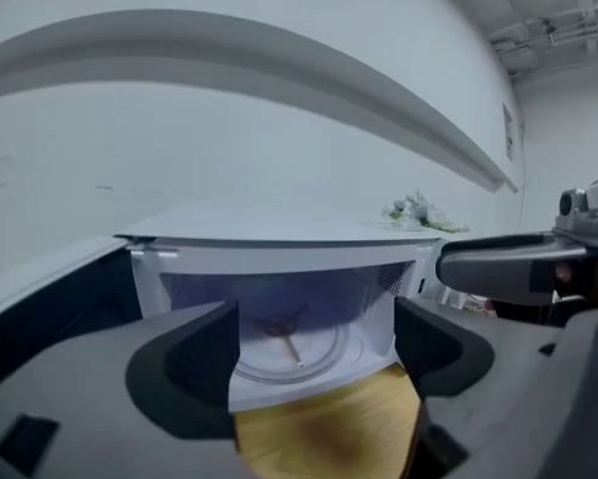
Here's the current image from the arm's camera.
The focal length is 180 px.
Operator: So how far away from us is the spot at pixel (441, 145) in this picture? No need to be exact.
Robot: The distance between the camera and the spot at pixel (441, 145) comes out to 32 inches.
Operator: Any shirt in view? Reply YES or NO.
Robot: NO
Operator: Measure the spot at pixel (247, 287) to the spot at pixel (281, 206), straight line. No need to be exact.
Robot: The estimated distance from the spot at pixel (281, 206) to the spot at pixel (247, 287) is 12 inches.
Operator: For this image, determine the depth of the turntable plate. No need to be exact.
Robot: The range from the camera to the turntable plate is 11 inches.
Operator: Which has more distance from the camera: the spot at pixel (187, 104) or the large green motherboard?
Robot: I don't see any large green motherboard in this image.
